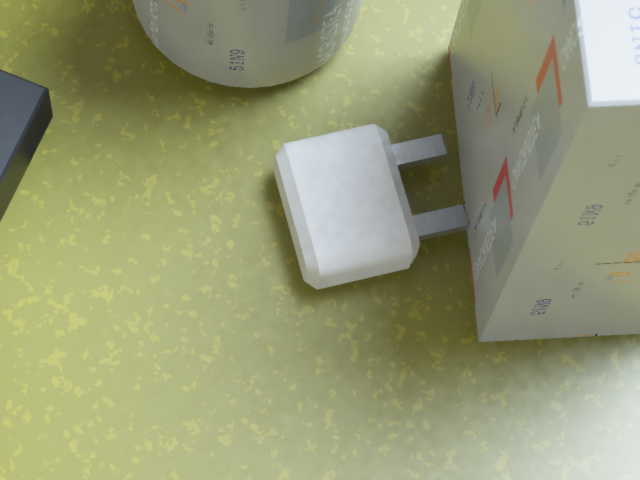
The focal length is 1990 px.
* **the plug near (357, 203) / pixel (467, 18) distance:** 2.3 inches
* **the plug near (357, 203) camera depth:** 21.5 inches
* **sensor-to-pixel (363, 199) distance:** 21.5 inches
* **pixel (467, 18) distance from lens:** 21.5 inches
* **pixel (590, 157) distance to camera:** 16.8 inches
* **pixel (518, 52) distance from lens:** 18.7 inches
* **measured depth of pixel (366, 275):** 21.7 inches
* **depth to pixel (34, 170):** 22.2 inches
